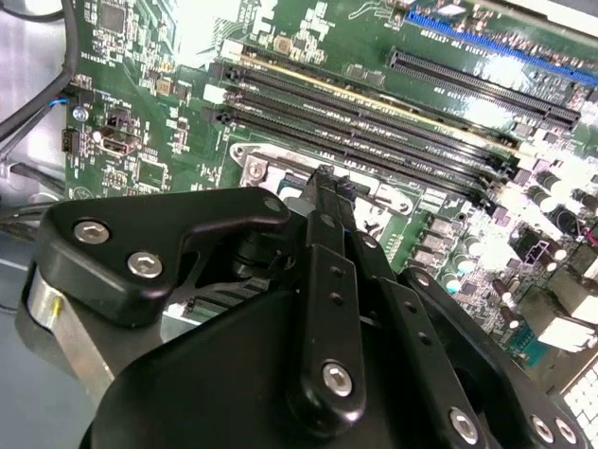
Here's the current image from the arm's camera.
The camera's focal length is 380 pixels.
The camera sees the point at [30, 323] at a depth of 0.077m.
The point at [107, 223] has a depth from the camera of 0.076m.
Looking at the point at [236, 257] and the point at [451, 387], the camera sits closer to the point at [451, 387].
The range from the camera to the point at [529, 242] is 0.202m.
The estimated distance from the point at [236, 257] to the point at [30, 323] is 0.050m.
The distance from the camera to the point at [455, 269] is 0.219m.
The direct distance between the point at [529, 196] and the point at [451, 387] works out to 0.160m.
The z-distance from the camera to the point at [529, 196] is 0.196m.
